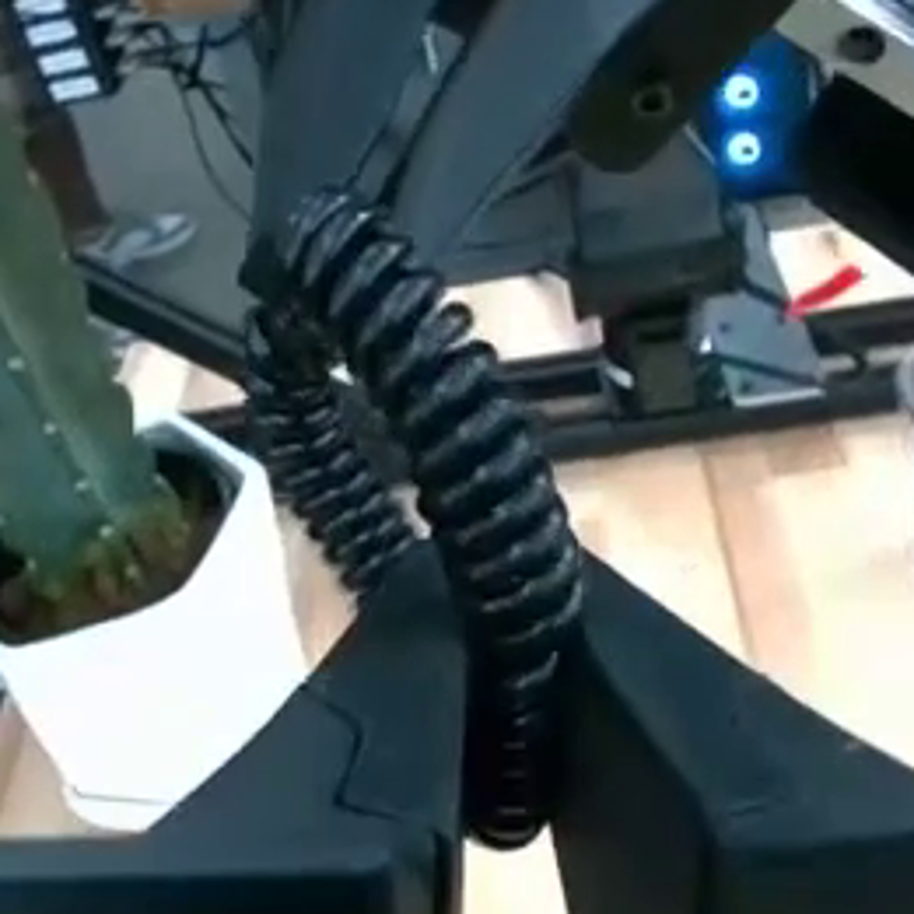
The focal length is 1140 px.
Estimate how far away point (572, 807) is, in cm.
8.6
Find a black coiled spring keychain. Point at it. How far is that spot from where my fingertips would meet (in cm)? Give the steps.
Where the fingertips would meet: at (516, 603), depth ≈ 10.9 cm
Black coiled spring keychain: at (362, 313), depth ≈ 8.8 cm
Forward = object depth - fingertip depth = 8.8 - 10.9 = -2.1 cm
Right of the fingertips ≈ -1.4 cm
Down from the fingertips ≈ -2.6 cm
Straight-line distance = √(forward² + right² + down²) = √((-2.1)² + (-1.4)² + (-2.6)²) = 3.6 cm
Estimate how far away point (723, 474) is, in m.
0.598
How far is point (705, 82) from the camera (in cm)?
14.6
